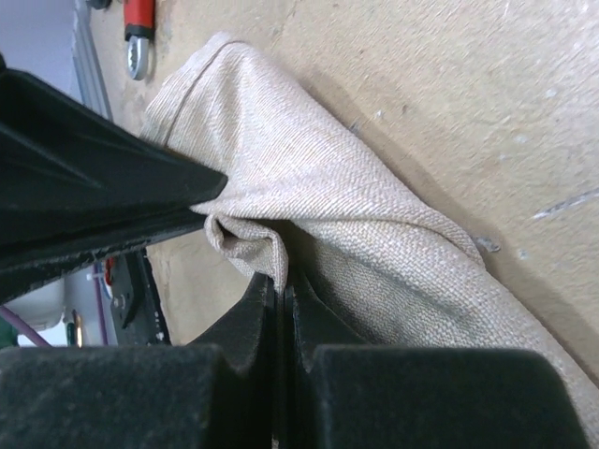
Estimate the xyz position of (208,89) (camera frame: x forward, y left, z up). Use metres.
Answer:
(0.122, 0.028, 0.041)

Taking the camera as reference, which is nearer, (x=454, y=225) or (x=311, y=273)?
(x=454, y=225)

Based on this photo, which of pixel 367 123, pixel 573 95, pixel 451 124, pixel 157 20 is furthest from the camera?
pixel 157 20

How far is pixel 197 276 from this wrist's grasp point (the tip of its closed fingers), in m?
0.11

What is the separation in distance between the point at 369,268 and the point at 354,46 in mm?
70

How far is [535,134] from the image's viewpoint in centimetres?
8.9

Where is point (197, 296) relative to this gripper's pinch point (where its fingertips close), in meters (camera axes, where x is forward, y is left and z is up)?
(0.098, 0.056, -0.026)

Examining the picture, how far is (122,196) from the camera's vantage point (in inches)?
4.61

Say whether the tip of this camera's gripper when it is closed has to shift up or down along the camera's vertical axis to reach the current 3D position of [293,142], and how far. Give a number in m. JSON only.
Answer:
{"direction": "up", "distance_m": 0.040}

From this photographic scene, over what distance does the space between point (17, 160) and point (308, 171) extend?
0.289ft

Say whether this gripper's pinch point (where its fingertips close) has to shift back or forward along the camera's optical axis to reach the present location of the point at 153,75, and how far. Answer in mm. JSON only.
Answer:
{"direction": "forward", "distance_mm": 140}

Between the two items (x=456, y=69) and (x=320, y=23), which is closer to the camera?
(x=456, y=69)

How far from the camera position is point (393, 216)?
0.326 feet

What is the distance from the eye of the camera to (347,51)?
13.3cm

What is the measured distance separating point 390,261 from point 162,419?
7.6cm

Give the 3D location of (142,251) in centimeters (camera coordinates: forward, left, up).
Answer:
(33.6, 13.2, -2.2)

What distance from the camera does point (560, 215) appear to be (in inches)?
3.39

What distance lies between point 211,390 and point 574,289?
8.2 cm

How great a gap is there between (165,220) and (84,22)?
47.9 centimetres

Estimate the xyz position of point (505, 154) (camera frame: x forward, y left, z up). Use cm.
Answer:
(9.4, -4.7, 1.6)

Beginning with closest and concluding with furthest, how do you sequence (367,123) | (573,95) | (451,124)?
(573,95), (451,124), (367,123)

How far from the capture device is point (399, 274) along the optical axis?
99mm

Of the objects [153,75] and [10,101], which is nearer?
[10,101]

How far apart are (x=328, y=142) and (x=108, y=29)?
1.247 feet

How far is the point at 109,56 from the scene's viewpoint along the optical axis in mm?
393

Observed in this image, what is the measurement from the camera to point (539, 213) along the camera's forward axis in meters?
0.09

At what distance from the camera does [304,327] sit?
8.7cm
